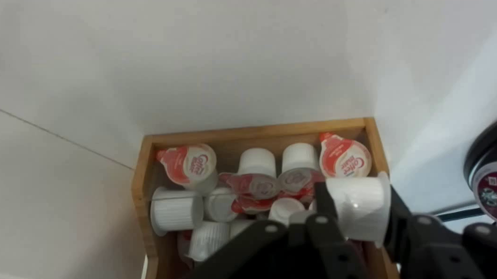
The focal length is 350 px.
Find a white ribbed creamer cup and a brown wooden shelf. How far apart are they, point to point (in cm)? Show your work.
White ribbed creamer cup: pixel (363, 209), depth ≈ 15.4 cm
Brown wooden shelf: pixel (259, 133), depth ≈ 24.8 cm
Difference across the image ≈ 7.0 cm
Depth difference = 24.8 - 15.4 = 9.4 cm
Distance = √(difference across the image² + depth difference²) = √(7.0² + 9.4²) = 11.7 cm
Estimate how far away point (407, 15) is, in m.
0.186
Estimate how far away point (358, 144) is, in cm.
24.0
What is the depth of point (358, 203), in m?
0.155
